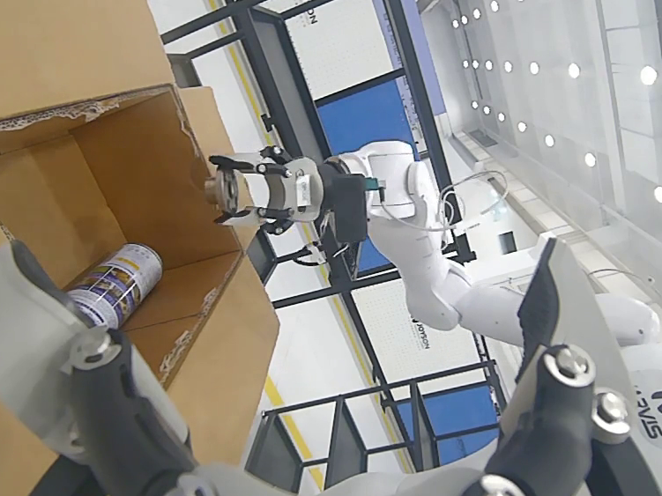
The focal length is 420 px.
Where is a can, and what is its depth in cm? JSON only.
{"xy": [116, 285], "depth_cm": 45.3}
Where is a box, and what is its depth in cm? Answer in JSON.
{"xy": [73, 145], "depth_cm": 52.2}
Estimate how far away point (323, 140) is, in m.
1.363
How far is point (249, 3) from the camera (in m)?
0.925
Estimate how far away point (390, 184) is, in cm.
55.4
